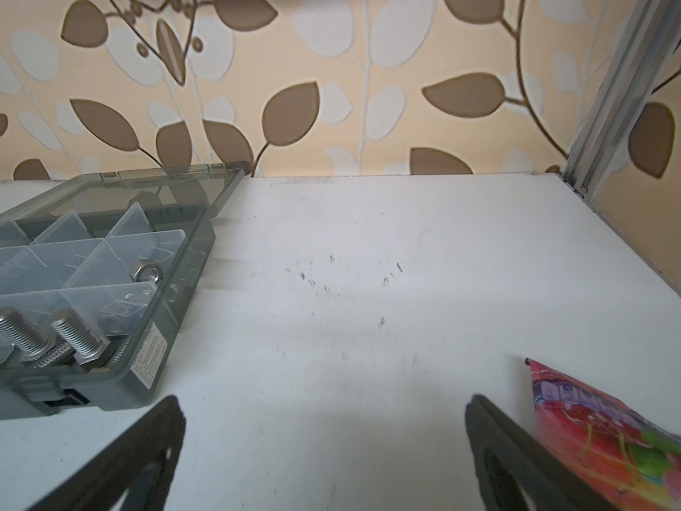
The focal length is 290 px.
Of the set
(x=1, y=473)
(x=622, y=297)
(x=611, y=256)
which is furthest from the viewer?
(x=611, y=256)

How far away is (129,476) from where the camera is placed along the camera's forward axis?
0.228ft

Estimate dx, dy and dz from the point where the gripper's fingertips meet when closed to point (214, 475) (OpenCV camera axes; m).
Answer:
(-0.069, 0.071, 0.069)

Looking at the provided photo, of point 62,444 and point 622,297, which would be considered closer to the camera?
point 62,444

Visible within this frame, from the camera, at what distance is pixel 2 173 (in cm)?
54.6

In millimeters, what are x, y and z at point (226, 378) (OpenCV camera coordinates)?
(-85, 85, 208)

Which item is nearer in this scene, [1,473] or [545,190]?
[1,473]

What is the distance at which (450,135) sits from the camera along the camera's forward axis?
0.441 meters

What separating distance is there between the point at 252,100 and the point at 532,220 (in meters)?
0.412

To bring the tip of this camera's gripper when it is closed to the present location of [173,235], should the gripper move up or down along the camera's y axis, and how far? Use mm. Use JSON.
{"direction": "up", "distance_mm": 67}

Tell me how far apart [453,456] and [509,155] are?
0.417 m

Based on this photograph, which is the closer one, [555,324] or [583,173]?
[555,324]

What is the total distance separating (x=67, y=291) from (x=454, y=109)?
0.483 meters

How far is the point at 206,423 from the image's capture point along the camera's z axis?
18.5 cm

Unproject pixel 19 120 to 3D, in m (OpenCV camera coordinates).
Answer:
(-0.593, -0.232, 0.481)

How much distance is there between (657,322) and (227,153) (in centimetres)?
54.4

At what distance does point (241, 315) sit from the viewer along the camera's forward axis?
25.1cm

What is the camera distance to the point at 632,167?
37.9 centimetres

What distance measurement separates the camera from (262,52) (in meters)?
0.399

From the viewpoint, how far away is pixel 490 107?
417 millimetres

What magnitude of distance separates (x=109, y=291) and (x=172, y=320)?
49 millimetres

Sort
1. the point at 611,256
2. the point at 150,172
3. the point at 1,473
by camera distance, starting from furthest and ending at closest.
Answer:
the point at 150,172, the point at 611,256, the point at 1,473

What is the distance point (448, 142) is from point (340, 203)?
7.74 inches

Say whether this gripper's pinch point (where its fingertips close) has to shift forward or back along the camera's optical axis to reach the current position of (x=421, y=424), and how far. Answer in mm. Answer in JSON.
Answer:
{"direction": "forward", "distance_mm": 88}

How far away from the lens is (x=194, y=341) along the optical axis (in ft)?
0.766

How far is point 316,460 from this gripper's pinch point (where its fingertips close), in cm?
9.8

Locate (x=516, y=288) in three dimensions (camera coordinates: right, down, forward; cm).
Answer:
(15.4, 2.7, 26.5)
